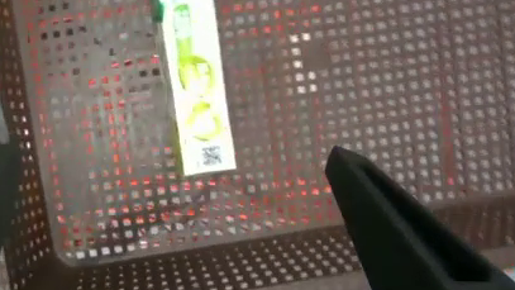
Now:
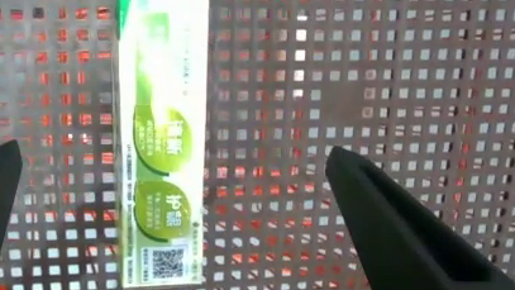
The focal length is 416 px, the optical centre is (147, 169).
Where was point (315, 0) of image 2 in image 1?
out of view
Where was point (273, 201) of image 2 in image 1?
[282, 128]
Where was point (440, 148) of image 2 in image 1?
[399, 75]
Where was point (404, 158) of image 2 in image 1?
[373, 86]
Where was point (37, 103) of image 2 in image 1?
[112, 81]
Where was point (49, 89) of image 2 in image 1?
[119, 71]
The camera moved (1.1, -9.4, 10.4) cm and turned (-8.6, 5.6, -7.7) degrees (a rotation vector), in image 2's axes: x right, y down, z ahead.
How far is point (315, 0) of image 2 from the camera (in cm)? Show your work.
In image 1: out of view, so can't triangulate
Depth ≈ 23.0 cm
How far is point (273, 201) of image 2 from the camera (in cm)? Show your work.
In image 1: (282, 128)
Lens distortion: small
With the camera's turn undone = (282, 128) rotated by (8.6, -5.6, 7.7) degrees = (249, 82)
Parallax in y = 82 - 201 = -119 px
Pixels from centre = 82 - 169 = -87 px
Depth = (focal length * move down - pixels from centre * move ahead) / parallax = (416 * (-9.4) - (-87) * 10.4) / (-119) = (-3910.4 - (-904.8)) / (-119) = -3005.6 / (-119) = 25.3 cm
